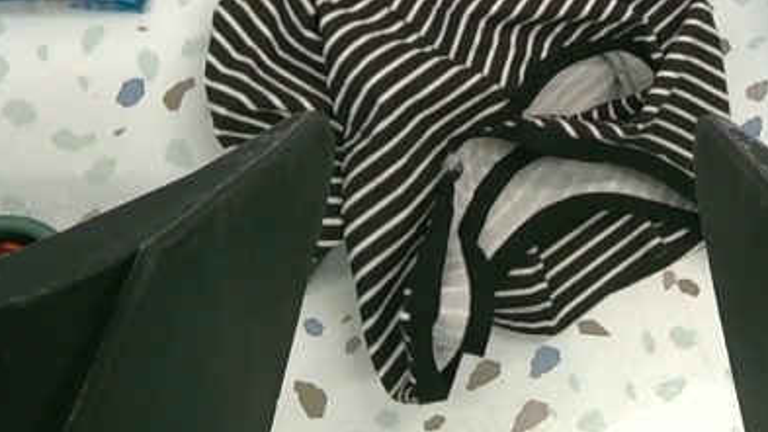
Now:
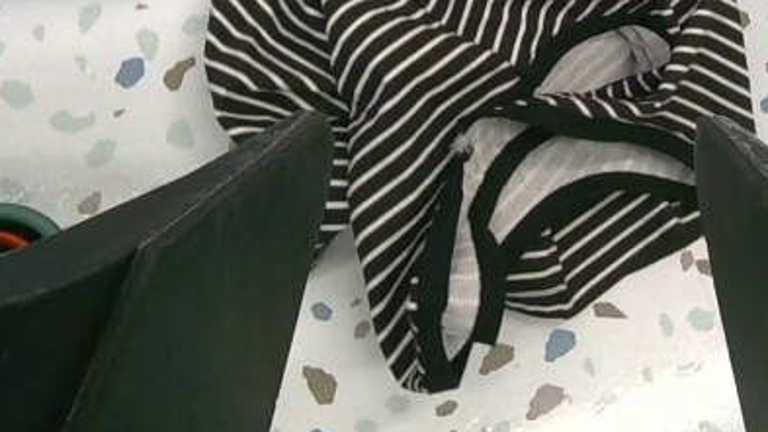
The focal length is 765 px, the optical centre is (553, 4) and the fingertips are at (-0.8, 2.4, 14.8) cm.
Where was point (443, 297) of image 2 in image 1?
[435, 308]
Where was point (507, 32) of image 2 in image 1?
[497, 56]
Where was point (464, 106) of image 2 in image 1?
[455, 126]
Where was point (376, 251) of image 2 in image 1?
[368, 266]
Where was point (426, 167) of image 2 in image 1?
[419, 184]
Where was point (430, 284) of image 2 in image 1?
[422, 296]
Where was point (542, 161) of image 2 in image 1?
[529, 180]
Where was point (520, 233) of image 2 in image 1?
[508, 250]
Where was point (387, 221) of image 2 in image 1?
[380, 237]
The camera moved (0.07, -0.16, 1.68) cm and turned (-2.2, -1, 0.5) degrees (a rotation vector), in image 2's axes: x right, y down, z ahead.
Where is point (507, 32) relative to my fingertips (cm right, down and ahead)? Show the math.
Same point in image 1: (497, 56)
Lens distortion: small
Without the rotation = (497, 56) rotated by (2.2, 1, -0.5) degrees = (511, 27)
Disparity in y = 27 - 32 = -5 px, too small to triangulate
Depth ≈ 35.8 cm
Right of the camera = (x - centre x) · depth / focal length = (507 - 553) · 35.8 / 765 = -2.2 cm
Down from the camera = (y - centre y) · depth / focal length = (32 - 4) · 35.8 / 765 = 1.3 cm
From the fingertips = (right, down, depth) - fingertips = (-2.2, 1.3, 35.8) - (-0.8, 2.4, 14.8) = (-1.4, -1.1, 21.0) cm
Between the fingers? no
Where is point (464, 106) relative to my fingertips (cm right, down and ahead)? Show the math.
Same point in image 1: (455, 126)
Lens distortion: small
Without the rotation = (455, 126) rotated by (2.2, 1, -0.5) degrees = (470, 97)
Disparity in y = 97 - 106 = -9 px, too small to triangulate
Depth ≈ 34.3 cm
Right of the camera = (x - centre x) · depth / focal length = (464 - 553) · 34.3 / 765 = -4.0 cm
Down from the camera = (y - centre y) · depth / focal length = (106 - 4) · 34.3 / 765 = 4.6 cm
From the fingertips = (right, down, depth) - fingertips = (-4.0, 4.6, 34.3) - (-0.8, 2.4, 14.8) = (-3.2, 2.2, 19.5) cm
Between the fingers? no
